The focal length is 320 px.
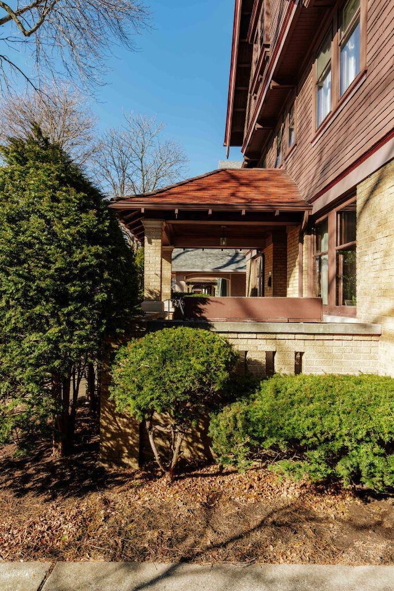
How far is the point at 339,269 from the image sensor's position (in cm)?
617

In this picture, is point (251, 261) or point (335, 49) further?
point (251, 261)

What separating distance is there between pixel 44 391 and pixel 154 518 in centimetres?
181

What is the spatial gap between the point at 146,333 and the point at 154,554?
236cm

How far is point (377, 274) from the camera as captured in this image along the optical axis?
4688 millimetres

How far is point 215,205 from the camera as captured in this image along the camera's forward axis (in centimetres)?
716

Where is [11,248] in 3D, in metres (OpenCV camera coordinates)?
(-2.03, -0.51, 3.54)

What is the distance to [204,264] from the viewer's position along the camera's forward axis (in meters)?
20.9

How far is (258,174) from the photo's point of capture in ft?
29.4

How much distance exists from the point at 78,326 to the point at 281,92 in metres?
9.04

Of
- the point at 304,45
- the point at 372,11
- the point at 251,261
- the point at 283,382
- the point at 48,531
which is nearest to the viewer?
the point at 48,531

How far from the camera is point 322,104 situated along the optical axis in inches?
271

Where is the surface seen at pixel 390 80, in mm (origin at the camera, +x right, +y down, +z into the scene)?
(2570, -2860, 4309)

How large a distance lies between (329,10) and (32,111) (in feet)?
58.1

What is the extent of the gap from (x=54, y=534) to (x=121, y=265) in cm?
290

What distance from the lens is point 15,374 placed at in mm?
3533

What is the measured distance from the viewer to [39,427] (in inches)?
146

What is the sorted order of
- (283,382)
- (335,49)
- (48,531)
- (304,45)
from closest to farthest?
1. (48,531)
2. (283,382)
3. (335,49)
4. (304,45)

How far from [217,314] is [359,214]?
110 inches

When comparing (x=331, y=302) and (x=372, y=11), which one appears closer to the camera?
(x=372, y=11)

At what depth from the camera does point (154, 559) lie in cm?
282

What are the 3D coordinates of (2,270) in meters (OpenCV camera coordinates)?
(-2.15, -0.27, 3.58)

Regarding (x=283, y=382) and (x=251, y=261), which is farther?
(x=251, y=261)
